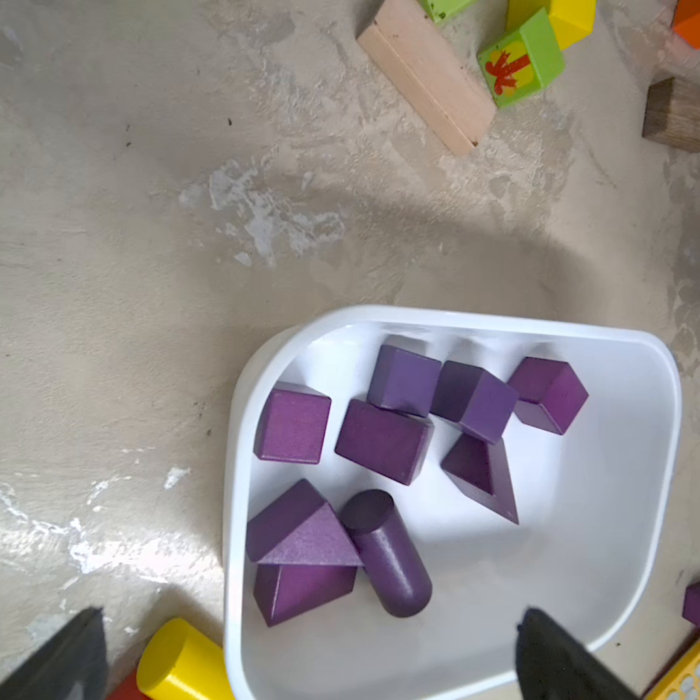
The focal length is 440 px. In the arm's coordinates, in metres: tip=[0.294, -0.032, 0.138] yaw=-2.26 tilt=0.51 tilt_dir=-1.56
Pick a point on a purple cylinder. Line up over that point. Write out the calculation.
Purple cylinder: pixel (393, 563)
Where the gripper would land: (246, 516)
Error right in the image ≈ 0.082 m
Error up in the image ≈ -0.053 m
Image right, in the arm's axes = (cos(yaw), sin(yaw)) = (cos(-2.26), sin(-2.26)) = (-0.636, -0.772)
Image up, in the arm's axes = (-sin(yaw), cos(yaw)) = (0.772, -0.636)
Move = error right × image right + error up × image up = 0.082 × (-0.636, -0.772) + (-0.053) × (0.772, -0.636) = (-0.093, -0.030) m
Goal = tip + move = (0.294, -0.032) + (-0.093, -0.030) = (0.201, -0.062) m
Distance to move = √((-0.093)² + (-0.030)²) = 0.098 m
Lined up before moving (within 0.02 m)? 0.098 ≥ 0.02, so no
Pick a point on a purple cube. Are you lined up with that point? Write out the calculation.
Purple cube: pixel (545, 381)
Where the gripper would land: (246, 516)
Error right in the image ≈ 0.182 m
Error up in the image ≈ 0.027 m
Image right, in the arm's axes = (cos(yaw), sin(yaw)) = (cos(-2.26), sin(-2.26)) = (-0.636, -0.772)
Image up, in the arm's axes = (-sin(yaw), cos(yaw)) = (0.772, -0.636)
Move = error right × image right + error up × image up = 0.182 × (-0.636, -0.772) + 0.027 × (0.772, -0.636) = (-0.095, -0.158) m
Goal = tip + move = (0.294, -0.032) + (-0.095, -0.158) = (0.199, -0.190) m
Distance to move = √((-0.095)² + (-0.158)²) = 0.184 m
Lined up (within 0.02 m)? 0.184 ≥ 0.02, so no
